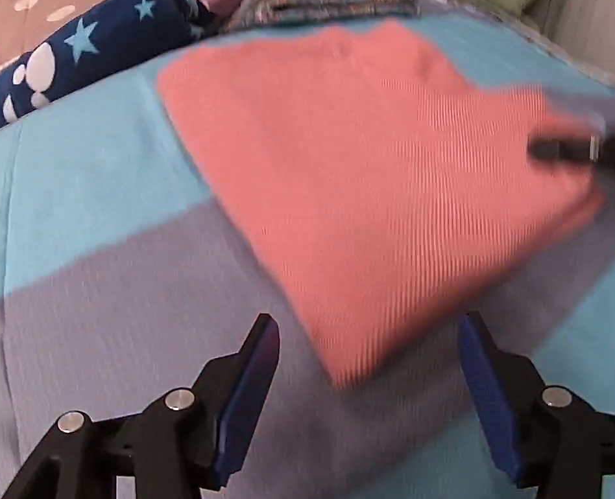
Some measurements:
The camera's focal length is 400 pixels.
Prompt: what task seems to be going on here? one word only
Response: folding

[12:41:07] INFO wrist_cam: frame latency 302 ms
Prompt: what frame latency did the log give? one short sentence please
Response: the log gave a frame latency of 302 ms.

Prompt: Tell which is farther away: the spot at pixel (435, 105) or the coral-pink knit garment at (376, 188).
Response: the spot at pixel (435, 105)

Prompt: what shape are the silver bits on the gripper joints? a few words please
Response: small and round

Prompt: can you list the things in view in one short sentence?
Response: there's a coral-pink piece of ribbed fabric on a blue and grey cloth, dark gripper fingers, another dark gripper tip at the right, and some patterned fabrics at the back.

Prompt: More than 10 cm between the camera and the spot at pixel (348, 63)?
Response: yes

